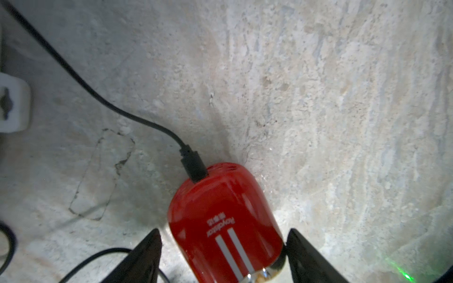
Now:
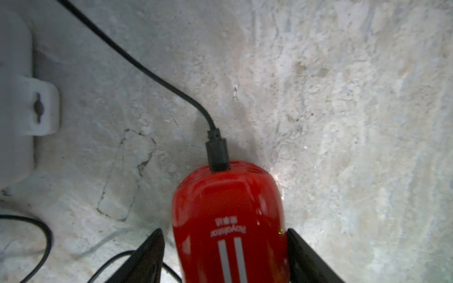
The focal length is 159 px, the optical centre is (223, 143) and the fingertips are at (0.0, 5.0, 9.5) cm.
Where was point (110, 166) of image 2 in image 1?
[85, 165]
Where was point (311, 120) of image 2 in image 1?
[275, 126]
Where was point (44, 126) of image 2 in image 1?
[13, 122]
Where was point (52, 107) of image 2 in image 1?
[22, 103]
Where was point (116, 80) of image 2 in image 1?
[96, 80]
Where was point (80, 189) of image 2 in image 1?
[51, 189]
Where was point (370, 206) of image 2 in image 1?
[321, 198]
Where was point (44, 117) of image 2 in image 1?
[13, 113]
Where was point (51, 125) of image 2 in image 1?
[20, 122]
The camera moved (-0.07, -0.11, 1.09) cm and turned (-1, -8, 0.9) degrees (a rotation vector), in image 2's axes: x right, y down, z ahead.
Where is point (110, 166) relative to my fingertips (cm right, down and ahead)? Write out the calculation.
Same point in image 1: (85, 165)
Lens distortion: small
Without the rotation = (85, 165) rotated by (1, 8, -0.9) degrees = (120, 162)
Disparity in x = 120 - 110 = 10 px
Pixels from centre = 120 - 223 = -103 px
Depth = (focal length * move right - pixels from centre * move ahead) / disparity = (159 * (-0.07) - (-103) * 1.09) / 10 = (-11.13 - (-112.27)) / 10 = 101.14 / 10 = 10.1 cm
Right of the camera = (x - centre x) * depth / focal length = (110 - 223) * 10.1 / 159 = -7.2 cm
Down from the camera = (y - centre y) * depth / focal length = (166 - 143) * 10.1 / 159 = 1.5 cm
From the fingertips = (right, down, depth) - fingertips = (-7.2, 1.5, 10.1) - (0.0, 5.0, 9.5) = (-7.2, -3.5, 0.6) cm
Between the fingers? no
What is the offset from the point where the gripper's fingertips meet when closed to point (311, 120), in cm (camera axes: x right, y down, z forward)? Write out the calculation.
Same point in image 1: (275, 126)
Lens distortion: small
Without the rotation = (275, 126) rotated by (1, 8, -0.9) degrees = (301, 121)
Disparity in x = 301 - 311 = -10 px
Pixels from centre = 301 - 223 = 78 px
Depth = (focal length * move right - pixels from centre * move ahead) / disparity = (159 * (-0.07) - 78 * 1.09) / (-10) = (-11.13 - 85.02) / (-10) = -96.15 / (-10) = 9.6 cm
Right of the camera = (x - centre x) * depth / focal length = (311 - 223) * 9.6 / 159 = 5.3 cm
Down from the camera = (y - centre y) * depth / focal length = (120 - 143) * 9.6 / 159 = -1.4 cm
From the fingertips = (right, down, depth) - fingertips = (5.3, -1.4, 9.6) - (0.0, 5.0, 9.5) = (5.3, -6.4, 0.1) cm
Between the fingers? no
